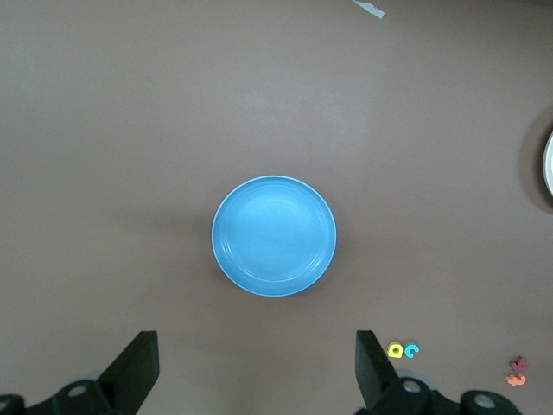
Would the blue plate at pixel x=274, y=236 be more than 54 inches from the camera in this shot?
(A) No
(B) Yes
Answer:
(A) No
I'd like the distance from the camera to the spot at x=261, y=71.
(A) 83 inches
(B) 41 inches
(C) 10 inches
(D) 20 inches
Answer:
(D) 20 inches
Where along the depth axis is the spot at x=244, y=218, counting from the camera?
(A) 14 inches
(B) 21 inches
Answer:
(B) 21 inches
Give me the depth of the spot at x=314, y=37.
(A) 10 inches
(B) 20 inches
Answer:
(B) 20 inches
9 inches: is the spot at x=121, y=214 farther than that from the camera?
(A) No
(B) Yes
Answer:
(B) Yes
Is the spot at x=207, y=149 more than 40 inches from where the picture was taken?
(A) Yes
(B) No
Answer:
(B) No
